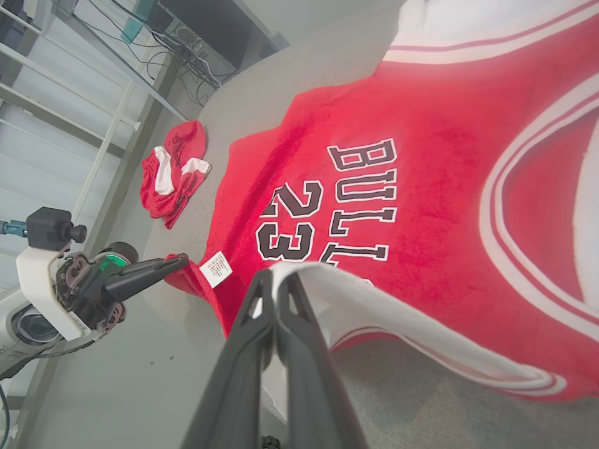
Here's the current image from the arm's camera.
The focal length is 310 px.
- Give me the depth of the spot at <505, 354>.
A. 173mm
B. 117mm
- A. 173mm
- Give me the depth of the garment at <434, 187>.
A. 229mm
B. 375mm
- A. 229mm
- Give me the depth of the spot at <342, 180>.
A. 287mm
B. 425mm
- A. 287mm
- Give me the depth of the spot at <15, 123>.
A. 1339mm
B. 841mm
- A. 1339mm
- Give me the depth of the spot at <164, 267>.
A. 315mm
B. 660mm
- A. 315mm
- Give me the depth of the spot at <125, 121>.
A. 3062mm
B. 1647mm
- B. 1647mm
